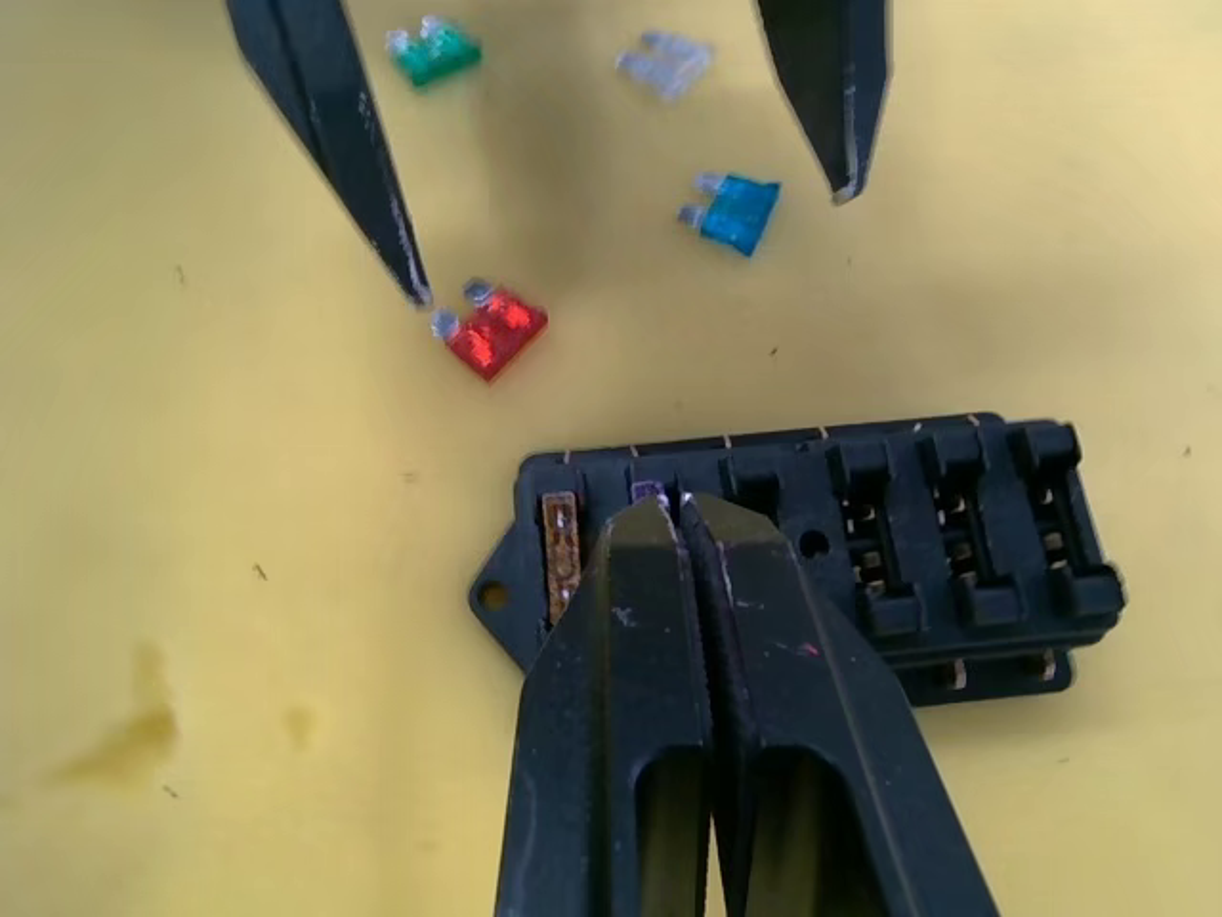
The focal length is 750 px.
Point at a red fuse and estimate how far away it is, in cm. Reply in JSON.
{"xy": [503, 323], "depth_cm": 15.1}
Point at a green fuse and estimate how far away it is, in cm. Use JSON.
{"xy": [443, 48], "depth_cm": 17.6}
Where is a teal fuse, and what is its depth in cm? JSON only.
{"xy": [736, 218], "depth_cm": 16.3}
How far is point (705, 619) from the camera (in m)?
0.071
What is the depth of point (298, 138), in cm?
10.5
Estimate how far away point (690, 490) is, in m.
0.126
